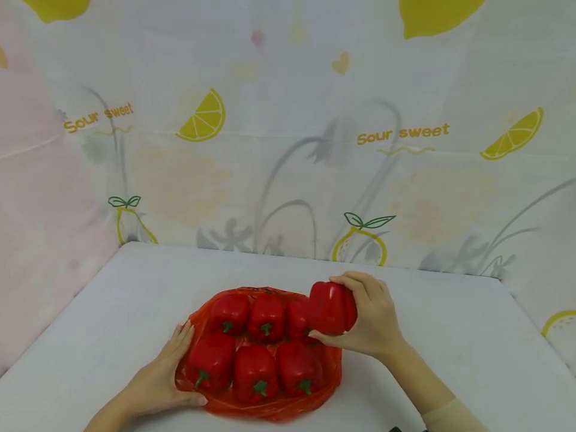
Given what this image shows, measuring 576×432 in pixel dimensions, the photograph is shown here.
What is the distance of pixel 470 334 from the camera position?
559 mm

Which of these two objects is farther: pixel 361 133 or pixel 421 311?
pixel 421 311

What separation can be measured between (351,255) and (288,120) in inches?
15.41

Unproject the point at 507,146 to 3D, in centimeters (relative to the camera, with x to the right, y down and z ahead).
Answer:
(41.1, -14.6, 53.4)

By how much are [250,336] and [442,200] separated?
1.626 ft

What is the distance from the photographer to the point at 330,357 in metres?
0.461

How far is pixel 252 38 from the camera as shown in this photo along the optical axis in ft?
1.468

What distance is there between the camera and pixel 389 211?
0.632 meters

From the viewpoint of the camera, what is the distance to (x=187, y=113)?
525 mm

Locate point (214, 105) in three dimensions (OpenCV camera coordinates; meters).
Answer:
(-0.135, -0.225, 0.517)

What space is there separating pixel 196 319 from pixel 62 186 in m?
0.382

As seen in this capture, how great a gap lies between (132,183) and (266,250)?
0.364m

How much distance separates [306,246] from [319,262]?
0.196 ft

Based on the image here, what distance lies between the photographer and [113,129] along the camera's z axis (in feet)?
1.928

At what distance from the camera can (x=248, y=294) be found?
1.840ft

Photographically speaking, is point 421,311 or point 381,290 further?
point 421,311

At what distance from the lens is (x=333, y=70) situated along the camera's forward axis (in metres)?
0.470

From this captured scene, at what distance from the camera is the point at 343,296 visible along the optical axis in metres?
0.387

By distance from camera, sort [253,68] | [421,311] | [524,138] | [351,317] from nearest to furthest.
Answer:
[351,317], [253,68], [524,138], [421,311]

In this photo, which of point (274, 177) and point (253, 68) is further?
point (274, 177)

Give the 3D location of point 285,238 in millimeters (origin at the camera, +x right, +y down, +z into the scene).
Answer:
(-7, 61, 697)

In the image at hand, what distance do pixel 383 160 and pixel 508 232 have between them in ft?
1.177

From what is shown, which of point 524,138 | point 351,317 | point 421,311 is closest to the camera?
point 351,317
